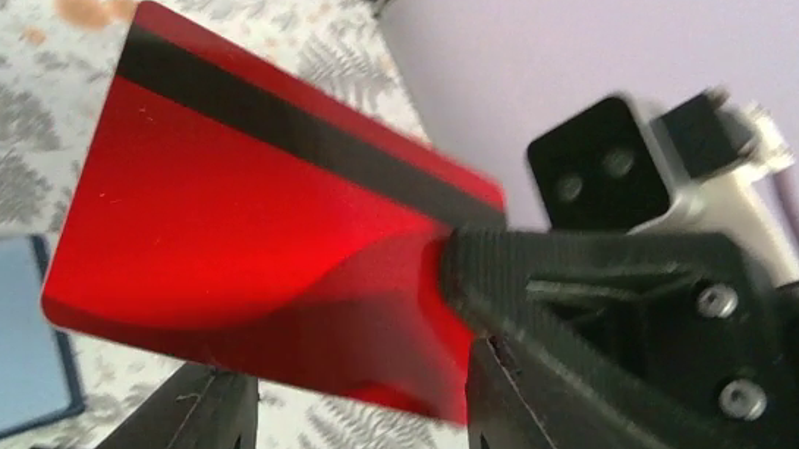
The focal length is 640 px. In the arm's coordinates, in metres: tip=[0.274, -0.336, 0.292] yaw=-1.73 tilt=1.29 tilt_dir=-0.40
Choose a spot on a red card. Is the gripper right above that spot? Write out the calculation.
Red card: pixel (266, 214)
Where the gripper would land: (363, 371)
Error right in the picture: about -0.022 m
Error up in the picture: about 0.016 m
Picture right, in the arm's axes = (cos(yaw), sin(yaw)) = (cos(-1.73), sin(-1.73)) = (-0.159, -0.987)
Picture up, in the arm's axes = (-sin(yaw), cos(yaw)) = (0.987, -0.159)
Move = error right * picture right + error up * picture up = -0.022 * (-0.159, -0.987) + 0.016 * (0.987, -0.159) = (0.019, 0.019) m
Goal = tip + move = (0.274, -0.336) + (0.019, 0.019) = (0.293, -0.317) m
Length of the move = sqrt(0.019^2 + 0.019^2) = 0.027 m
Lined up (within 0.02 m)? 0.027 >= 0.02, so no
